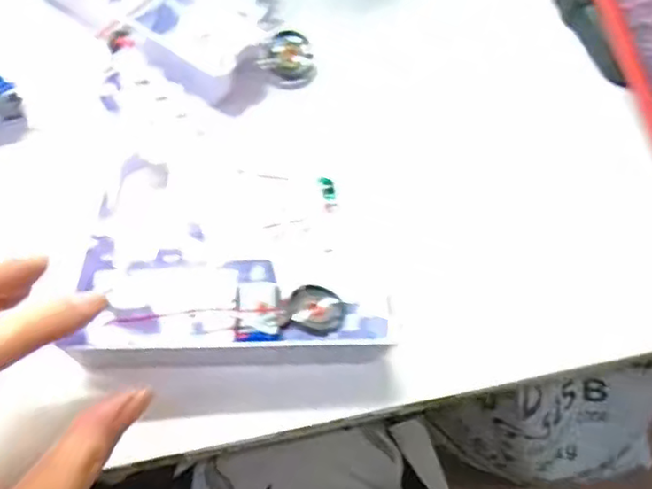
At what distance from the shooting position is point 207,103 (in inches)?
12.75

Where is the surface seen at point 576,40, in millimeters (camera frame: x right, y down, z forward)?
(144, -117, 354)

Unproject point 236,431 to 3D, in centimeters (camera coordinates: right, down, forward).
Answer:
(-3.9, 8.1, 26.9)

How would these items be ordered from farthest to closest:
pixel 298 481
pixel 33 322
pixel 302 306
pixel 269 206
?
pixel 298 481
pixel 269 206
pixel 302 306
pixel 33 322

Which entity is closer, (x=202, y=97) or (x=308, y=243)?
(x=308, y=243)

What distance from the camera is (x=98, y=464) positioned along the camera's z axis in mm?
211

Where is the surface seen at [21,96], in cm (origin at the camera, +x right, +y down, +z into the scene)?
(-15.4, -7.5, 31.6)

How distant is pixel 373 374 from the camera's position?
0.279 metres

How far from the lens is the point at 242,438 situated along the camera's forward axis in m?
0.268

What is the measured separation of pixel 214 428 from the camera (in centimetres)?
26.7

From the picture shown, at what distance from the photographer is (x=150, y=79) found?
0.319m

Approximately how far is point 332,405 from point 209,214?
103 mm

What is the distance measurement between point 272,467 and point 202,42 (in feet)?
0.966

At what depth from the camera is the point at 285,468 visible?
0.443 m

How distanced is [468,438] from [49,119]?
62.3cm

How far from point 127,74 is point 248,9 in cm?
7.3

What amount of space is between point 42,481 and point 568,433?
0.654m

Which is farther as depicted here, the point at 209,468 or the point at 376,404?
the point at 209,468

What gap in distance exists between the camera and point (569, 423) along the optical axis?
711mm

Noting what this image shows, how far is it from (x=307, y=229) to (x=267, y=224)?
19mm

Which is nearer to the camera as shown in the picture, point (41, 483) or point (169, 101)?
point (41, 483)

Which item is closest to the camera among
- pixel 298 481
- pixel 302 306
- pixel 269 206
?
pixel 302 306

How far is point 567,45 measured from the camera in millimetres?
353
